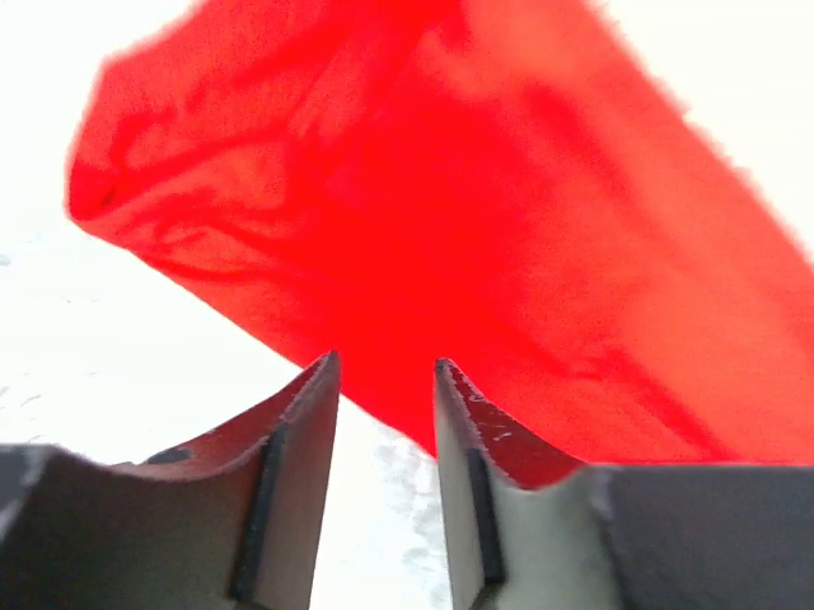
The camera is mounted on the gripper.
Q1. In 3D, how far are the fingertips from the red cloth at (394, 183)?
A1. Roughly 12.5 centimetres.

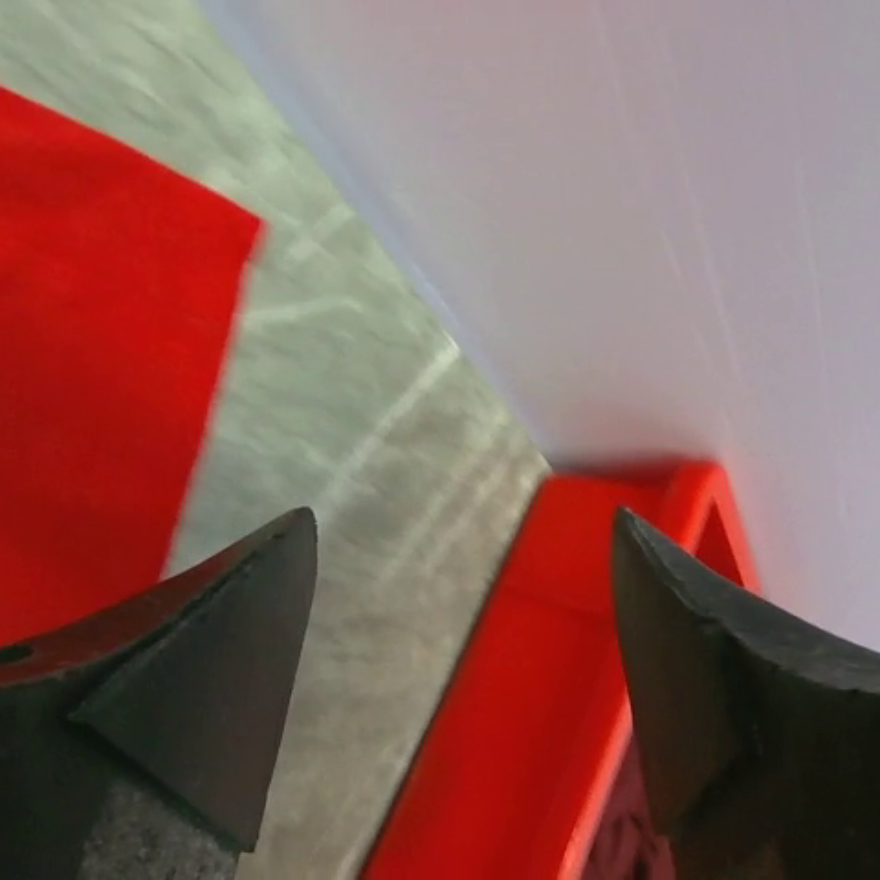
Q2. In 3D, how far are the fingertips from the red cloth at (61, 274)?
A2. Roughly 9.6 centimetres.

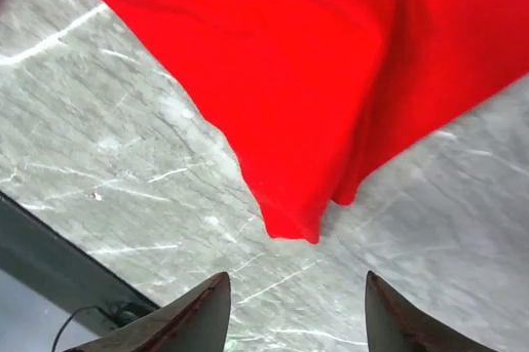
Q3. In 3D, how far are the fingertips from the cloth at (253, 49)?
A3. Roughly 8.7 centimetres.

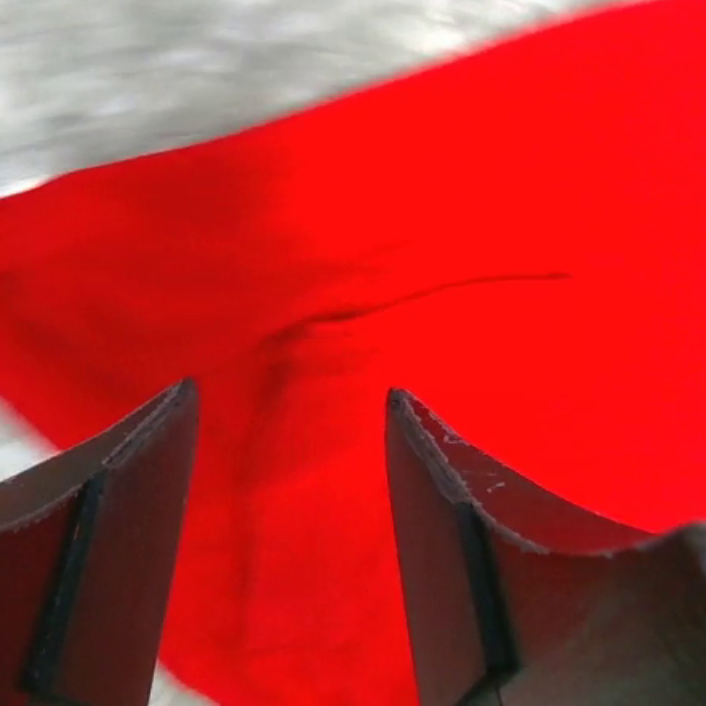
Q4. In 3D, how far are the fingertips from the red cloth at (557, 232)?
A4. Roughly 19.1 centimetres.

